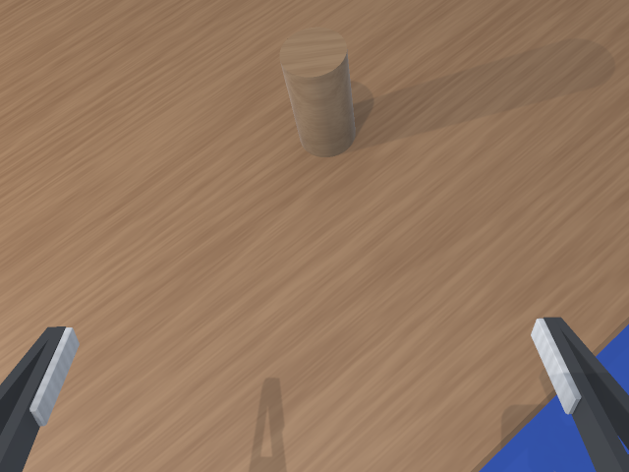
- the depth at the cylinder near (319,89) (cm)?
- approx. 22.7cm
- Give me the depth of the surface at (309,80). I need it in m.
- approx. 0.222m
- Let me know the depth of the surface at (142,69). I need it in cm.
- approx. 31.7cm
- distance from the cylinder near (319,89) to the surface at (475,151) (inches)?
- approx. 3.4in
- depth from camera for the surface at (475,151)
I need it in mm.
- approx. 260mm
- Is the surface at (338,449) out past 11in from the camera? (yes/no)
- no
